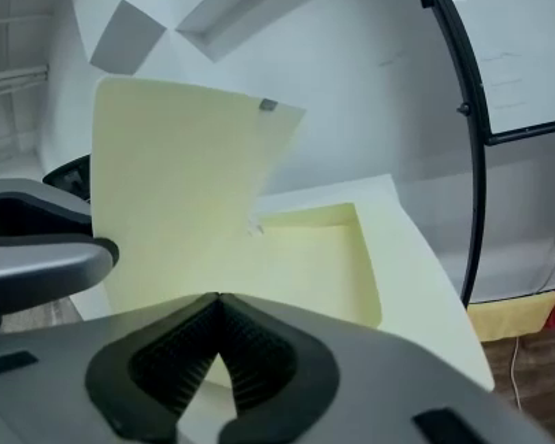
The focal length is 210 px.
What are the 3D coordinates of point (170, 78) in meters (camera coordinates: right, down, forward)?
(-0.379, -0.536, 0.586)

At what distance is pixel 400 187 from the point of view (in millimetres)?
678

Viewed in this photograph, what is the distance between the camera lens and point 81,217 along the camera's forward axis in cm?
8.3

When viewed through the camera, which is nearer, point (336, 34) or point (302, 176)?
point (336, 34)

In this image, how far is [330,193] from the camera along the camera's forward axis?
54.1cm

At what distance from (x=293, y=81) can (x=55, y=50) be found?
7.904 feet

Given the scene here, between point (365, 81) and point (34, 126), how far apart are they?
5.210 m

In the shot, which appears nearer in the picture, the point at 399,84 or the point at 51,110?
the point at 399,84

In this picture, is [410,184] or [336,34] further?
[410,184]

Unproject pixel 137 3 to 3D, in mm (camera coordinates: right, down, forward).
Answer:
(-429, -742, 357)

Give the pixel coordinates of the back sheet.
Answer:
(166, 195)

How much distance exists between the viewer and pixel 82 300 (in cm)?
35.9

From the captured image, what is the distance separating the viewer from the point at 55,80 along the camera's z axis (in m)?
1.018

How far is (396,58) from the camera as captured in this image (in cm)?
48.3

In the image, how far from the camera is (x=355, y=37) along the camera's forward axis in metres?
0.486

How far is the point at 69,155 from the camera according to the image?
1532mm

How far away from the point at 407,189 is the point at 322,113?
0.382 m

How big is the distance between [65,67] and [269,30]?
1.961 m
